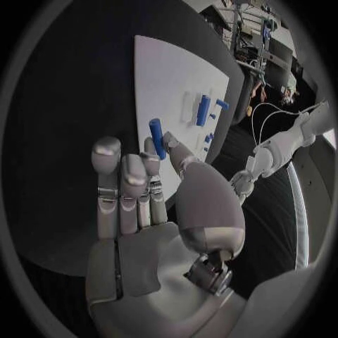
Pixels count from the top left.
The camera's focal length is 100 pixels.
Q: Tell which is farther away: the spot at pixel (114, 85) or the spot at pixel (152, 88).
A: spot at pixel (152, 88)
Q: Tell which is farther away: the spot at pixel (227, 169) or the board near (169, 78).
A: spot at pixel (227, 169)
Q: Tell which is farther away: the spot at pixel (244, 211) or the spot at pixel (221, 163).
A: spot at pixel (221, 163)
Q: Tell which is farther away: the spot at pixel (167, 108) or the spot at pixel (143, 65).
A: spot at pixel (167, 108)
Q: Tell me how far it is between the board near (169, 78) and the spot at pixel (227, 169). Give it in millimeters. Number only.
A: 1423
